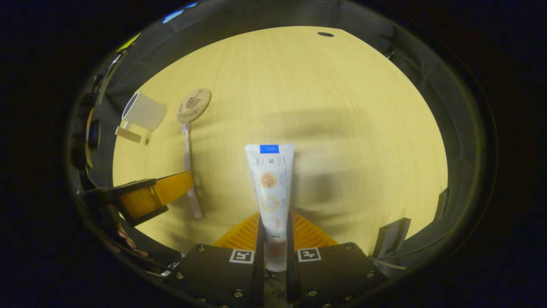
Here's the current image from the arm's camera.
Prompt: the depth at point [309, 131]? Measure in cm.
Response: Around 18.2 centimetres.

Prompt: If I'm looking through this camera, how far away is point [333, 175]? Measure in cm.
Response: Around 16.5 centimetres.

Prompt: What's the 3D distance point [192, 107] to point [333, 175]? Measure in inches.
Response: Around 11.8 inches.

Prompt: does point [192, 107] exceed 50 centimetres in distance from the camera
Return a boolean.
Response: False

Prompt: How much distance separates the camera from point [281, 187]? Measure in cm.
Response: Around 11.1 centimetres.

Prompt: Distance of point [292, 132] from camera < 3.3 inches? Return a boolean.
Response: False

